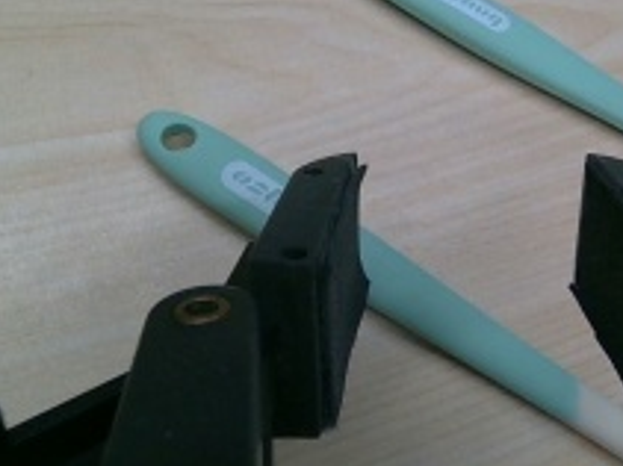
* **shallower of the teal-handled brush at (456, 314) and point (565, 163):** The teal-handled brush at (456, 314).
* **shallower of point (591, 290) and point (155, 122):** Point (591, 290).
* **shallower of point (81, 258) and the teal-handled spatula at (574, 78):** Point (81, 258).
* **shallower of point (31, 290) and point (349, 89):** Point (31, 290).
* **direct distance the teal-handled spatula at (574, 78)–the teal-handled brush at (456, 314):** 2.9 in.
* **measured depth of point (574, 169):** 6.1 in.
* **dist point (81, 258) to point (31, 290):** 0.4 in.
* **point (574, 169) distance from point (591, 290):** 2.5 in.
